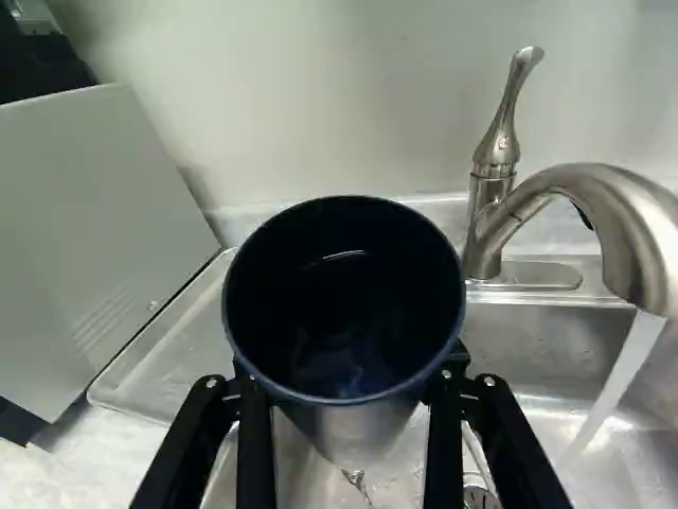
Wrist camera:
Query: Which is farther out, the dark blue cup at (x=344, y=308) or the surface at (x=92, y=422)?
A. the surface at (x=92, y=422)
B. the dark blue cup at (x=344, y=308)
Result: A.
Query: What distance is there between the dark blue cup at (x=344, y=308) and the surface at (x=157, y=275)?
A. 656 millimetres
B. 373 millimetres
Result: B.
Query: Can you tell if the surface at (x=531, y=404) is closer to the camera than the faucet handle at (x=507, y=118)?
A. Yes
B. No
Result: B.
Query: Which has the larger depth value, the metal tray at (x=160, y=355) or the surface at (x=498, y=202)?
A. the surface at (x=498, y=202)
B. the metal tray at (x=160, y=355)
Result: B.
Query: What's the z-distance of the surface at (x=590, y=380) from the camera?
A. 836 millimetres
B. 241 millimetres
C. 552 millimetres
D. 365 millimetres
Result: D.
